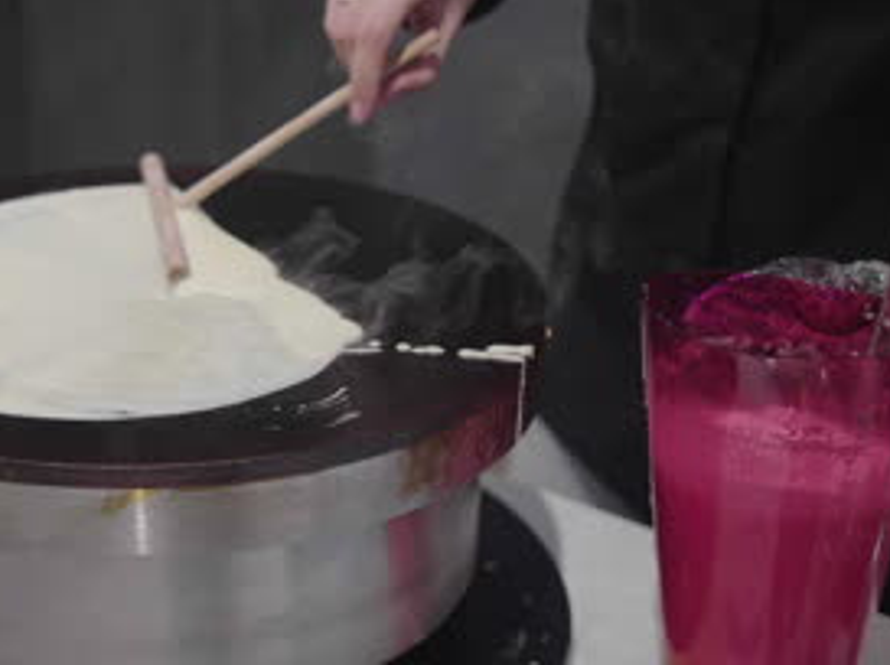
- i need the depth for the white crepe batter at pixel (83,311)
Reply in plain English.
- Roughly 1.28 meters from the viewpoint.
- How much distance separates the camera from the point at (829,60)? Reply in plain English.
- It's 1.47 meters away.
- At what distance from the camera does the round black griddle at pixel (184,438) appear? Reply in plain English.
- About 1.13 meters.
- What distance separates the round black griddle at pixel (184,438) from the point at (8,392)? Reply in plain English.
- Close to 0.10 meters.
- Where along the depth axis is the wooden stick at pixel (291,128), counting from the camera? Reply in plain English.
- About 1.36 meters from the camera.
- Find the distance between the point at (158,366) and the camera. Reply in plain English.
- About 1.21 meters.
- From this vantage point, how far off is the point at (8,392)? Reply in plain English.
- Looks like 1.18 meters.
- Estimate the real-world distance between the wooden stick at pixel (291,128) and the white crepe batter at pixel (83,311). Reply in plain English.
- Around 0.17 meters, point to point.
